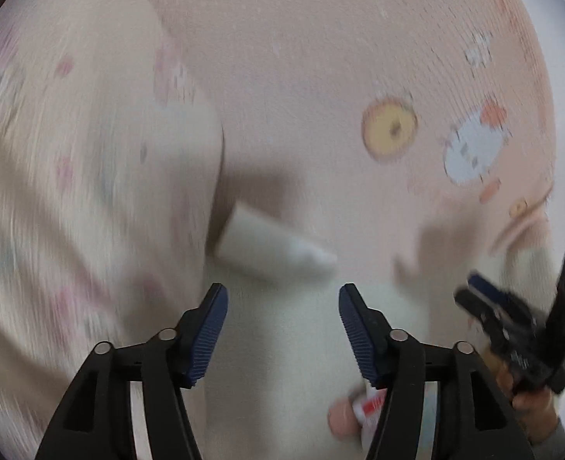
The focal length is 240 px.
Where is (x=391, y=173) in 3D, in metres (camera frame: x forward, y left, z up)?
(0.234, -0.117, 0.061)

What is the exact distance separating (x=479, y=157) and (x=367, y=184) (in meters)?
0.23

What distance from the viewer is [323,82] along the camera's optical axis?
0.505ft

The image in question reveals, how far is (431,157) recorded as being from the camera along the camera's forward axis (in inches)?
9.38

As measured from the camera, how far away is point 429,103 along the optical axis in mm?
180

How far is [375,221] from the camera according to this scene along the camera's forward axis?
0.27 metres

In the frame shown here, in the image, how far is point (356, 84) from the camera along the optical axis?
6.30 inches

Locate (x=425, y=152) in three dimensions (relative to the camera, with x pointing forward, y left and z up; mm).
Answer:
(230, -166, 90)

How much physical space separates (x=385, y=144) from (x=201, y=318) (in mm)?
215

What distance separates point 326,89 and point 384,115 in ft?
0.21

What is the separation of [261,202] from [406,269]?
0.792 ft

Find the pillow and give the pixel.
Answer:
[90, 171]

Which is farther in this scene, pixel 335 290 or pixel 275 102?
pixel 335 290

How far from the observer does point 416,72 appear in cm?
15.5

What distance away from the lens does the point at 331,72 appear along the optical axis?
0.489 feet

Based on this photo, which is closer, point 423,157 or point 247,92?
point 247,92

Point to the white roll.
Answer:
(268, 246)

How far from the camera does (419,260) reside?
1.090ft

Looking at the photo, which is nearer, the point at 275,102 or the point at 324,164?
the point at 275,102
